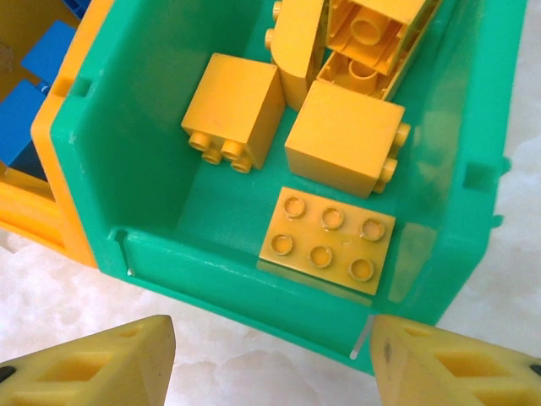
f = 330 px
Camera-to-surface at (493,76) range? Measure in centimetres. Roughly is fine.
~8 cm.
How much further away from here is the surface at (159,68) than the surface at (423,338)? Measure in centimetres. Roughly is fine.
~5 cm.
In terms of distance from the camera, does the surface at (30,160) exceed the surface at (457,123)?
Yes.
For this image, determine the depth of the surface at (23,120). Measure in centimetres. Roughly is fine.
~16 cm.
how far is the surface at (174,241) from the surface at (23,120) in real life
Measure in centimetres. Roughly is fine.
~11 cm.
